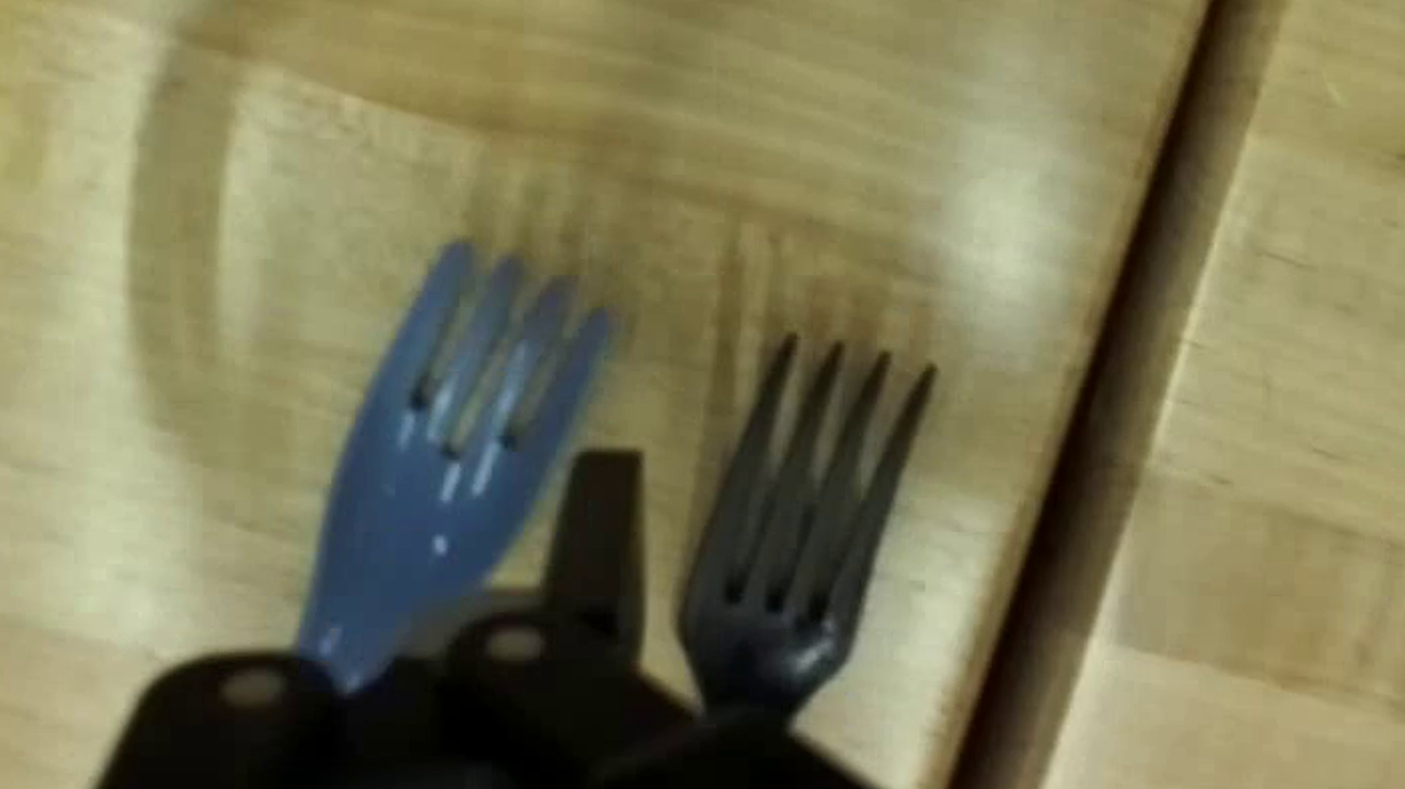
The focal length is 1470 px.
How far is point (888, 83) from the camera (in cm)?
20.2
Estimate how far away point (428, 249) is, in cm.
19.6
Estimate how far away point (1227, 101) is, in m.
0.212
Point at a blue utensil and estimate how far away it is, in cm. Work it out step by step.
Position in the image: (464, 422)
Opposite edges: (352, 432), (525, 519)
Span in the image = sqrt((525 - 352)^2 + (519 - 432)^2) = 194 px
Physical span: about 2.5 cm
Depth = focal length * physical span / span in the image = 1470 * 2.5 / 194 = 18.9 cm
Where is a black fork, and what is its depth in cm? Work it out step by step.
Position in the image: (793, 529)
Opposite edges: (712, 504), (875, 555)
Span in the image = sqrt((875 - 712)^2 + (555 - 504)^2) = 171 px
Physical span: about 2.4 cm
Depth = focal length * physical span / span in the image = 1470 * 2.4 / 171 = 20.6 cm
